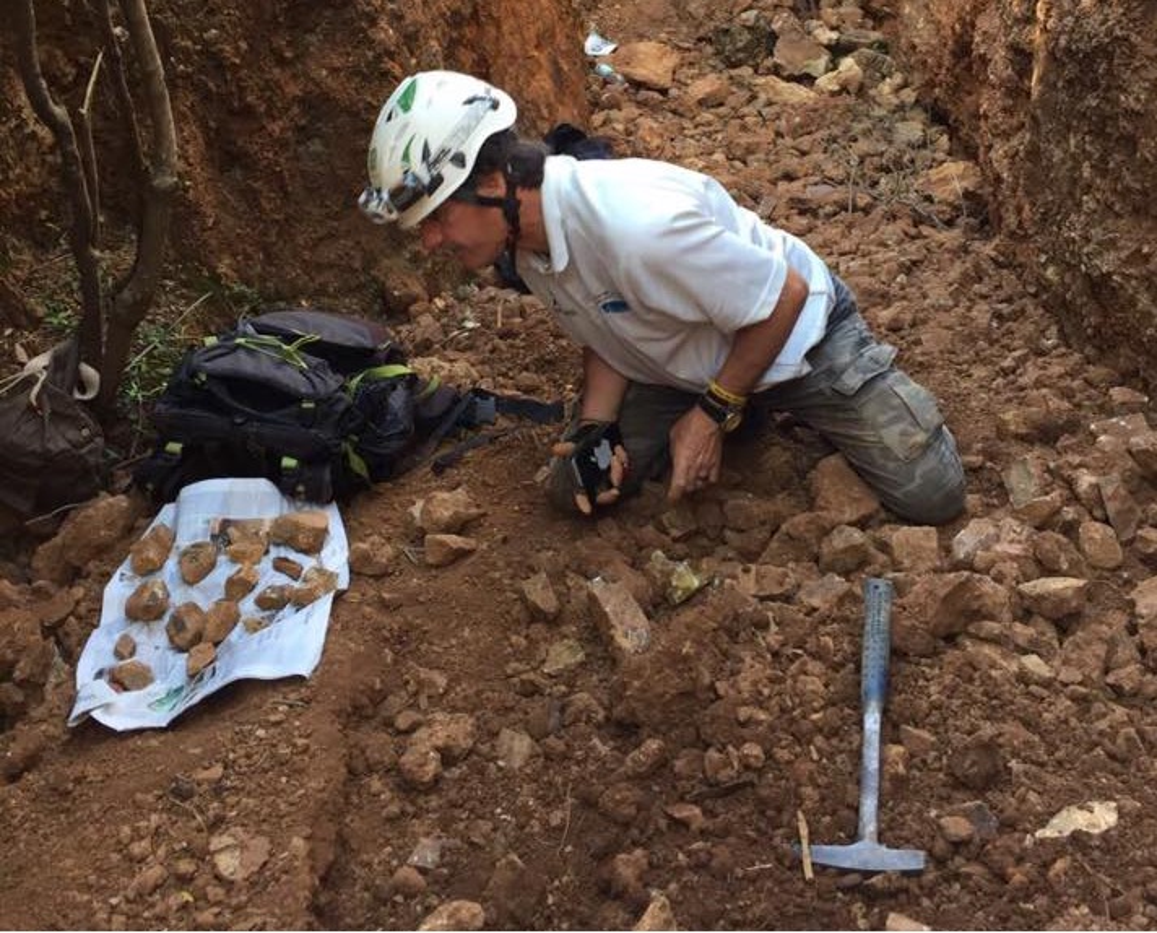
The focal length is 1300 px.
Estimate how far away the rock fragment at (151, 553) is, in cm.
348.6
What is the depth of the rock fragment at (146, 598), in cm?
336.7
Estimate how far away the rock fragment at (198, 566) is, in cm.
345.5
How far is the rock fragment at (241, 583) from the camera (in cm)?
339.8
